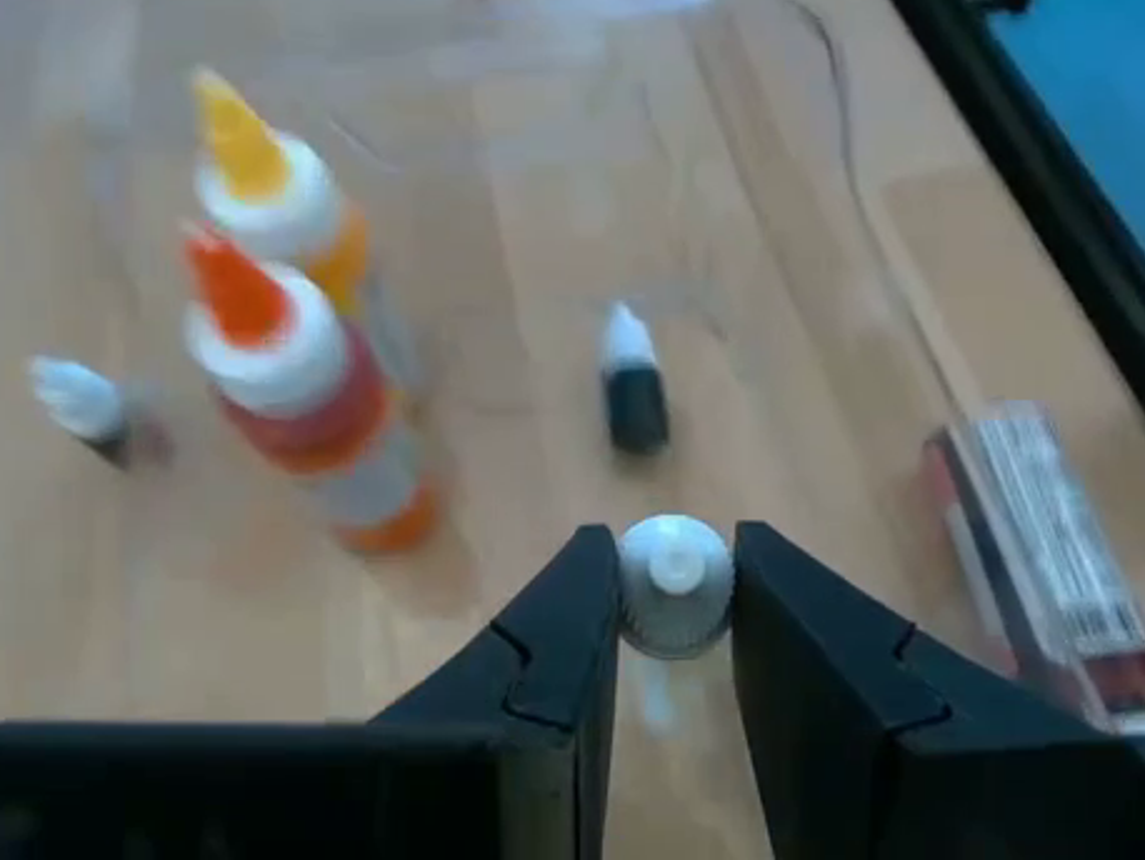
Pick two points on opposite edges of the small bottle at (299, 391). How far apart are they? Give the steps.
Physical size ≈ 3.2 cm
Opposite edges: (249, 438), (361, 335)
Size in the image = sqrt((361 - 249)^2 + (438 - 335)^2) = 152 px
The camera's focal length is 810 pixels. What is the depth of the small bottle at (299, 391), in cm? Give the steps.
Depth = focal length * physical size / size in the image = 810 * 3.2 / 152 = 17.1 cm
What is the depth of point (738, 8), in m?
0.362
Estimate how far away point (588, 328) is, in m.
0.282
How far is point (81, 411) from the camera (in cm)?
23.2
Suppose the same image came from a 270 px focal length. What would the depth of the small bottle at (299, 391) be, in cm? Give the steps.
Depth = focal length * physical size / size in the image = 270 * 3.2 / 152 = 5.7 cm
